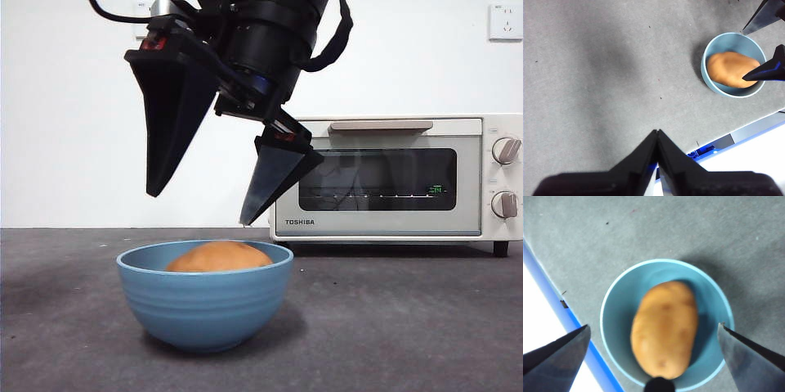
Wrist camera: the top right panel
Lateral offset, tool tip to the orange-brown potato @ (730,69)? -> That's 12.7 cm right.
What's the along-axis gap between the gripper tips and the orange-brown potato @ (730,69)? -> It's 21.5 cm.
